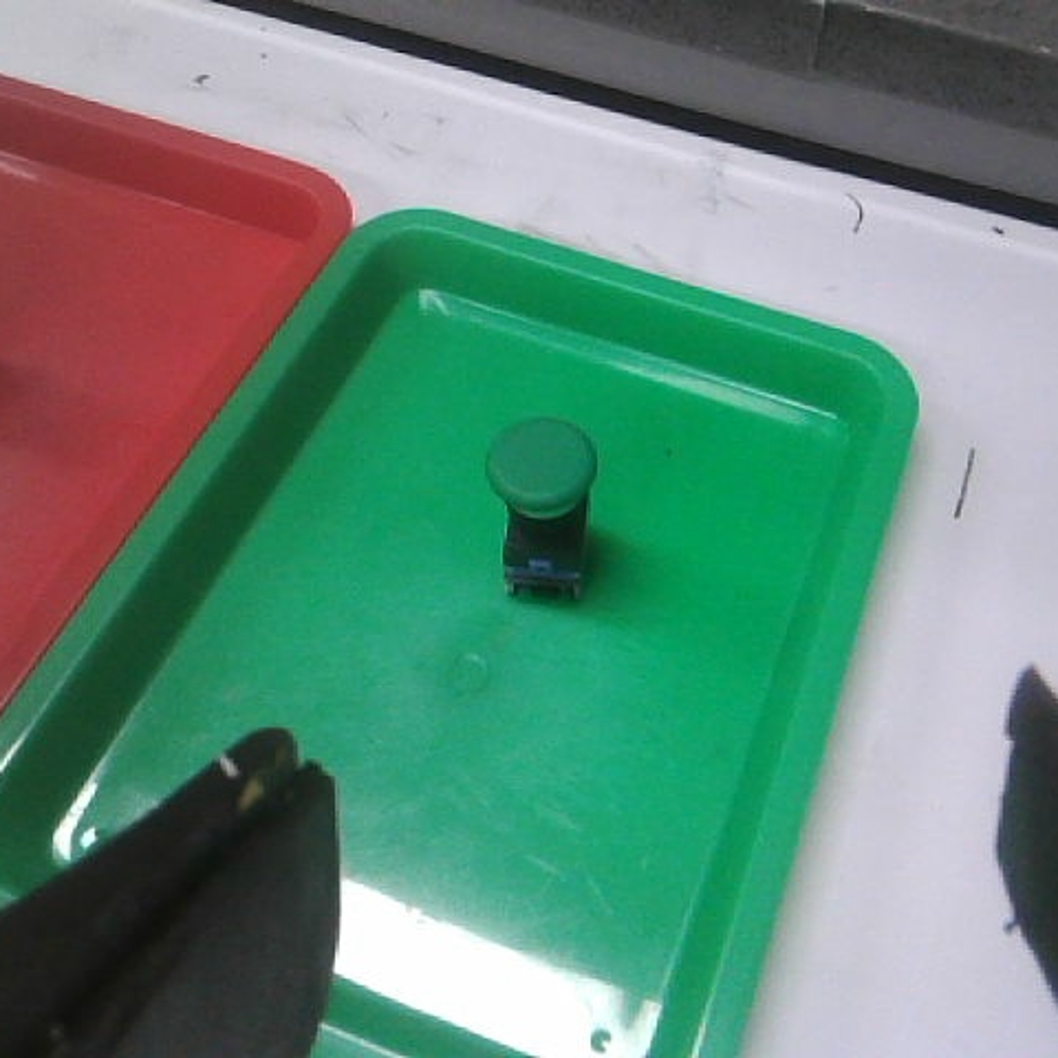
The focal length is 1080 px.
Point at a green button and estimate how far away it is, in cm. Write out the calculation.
Position in the image: (541, 463)
Endpoints: (488, 468), (596, 468)
Size in the image = 596 − 488 = 108 px
Physical size ≈ 3.6 cm
Distance = focal length × physical size ÷ size in the image = 1080 × 3.6 ÷ 108 = 36.0 cm
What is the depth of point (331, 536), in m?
0.431
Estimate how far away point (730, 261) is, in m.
0.525
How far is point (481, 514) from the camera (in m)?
0.441
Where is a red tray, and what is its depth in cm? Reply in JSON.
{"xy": [128, 254], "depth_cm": 50.3}
